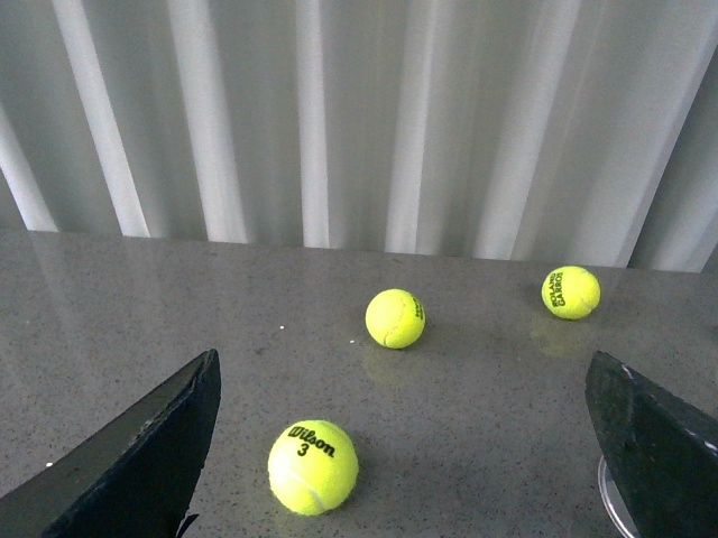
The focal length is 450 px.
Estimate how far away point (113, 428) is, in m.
0.072
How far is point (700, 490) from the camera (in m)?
0.071
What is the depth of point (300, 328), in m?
0.547
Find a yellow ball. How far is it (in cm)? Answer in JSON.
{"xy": [312, 465], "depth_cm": 32.3}
